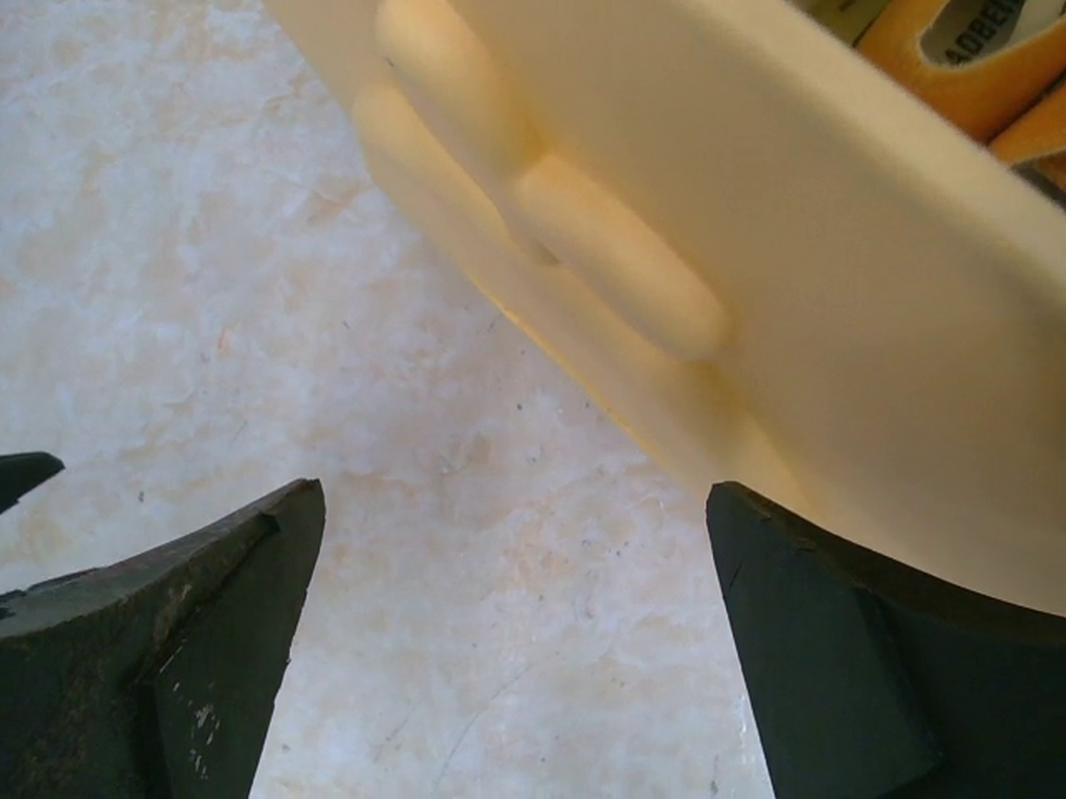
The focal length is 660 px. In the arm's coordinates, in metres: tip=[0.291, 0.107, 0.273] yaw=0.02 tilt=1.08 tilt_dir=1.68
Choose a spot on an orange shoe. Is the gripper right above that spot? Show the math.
Orange shoe: at (981, 67)
Where the gripper would land: (589, 519)
Error right in the picture ~ 0.133 m
Error up in the picture ~ 0.125 m
Picture right, in the arm's axes = (cos(yaw), sin(yaw)) = (cos(0.02), sin(0.02)) = (1.000, 0.020)
Picture up, in the arm's axes = (-sin(yaw), cos(yaw)) = (-0.020, 1.000)
Move = error right * picture right + error up * picture up = 0.133 * (1.000, 0.020) + 0.125 * (-0.020, 1.000) = (0.131, 0.128) m
New position = tip + move = (0.291, 0.107) + (0.131, 0.128) = (0.422, 0.235) m
Distance to move = sqrt(0.131**2 + 0.128**2) = 0.183 m
Lined up (within 0.02 m)? 0.183 >= 0.02, so no
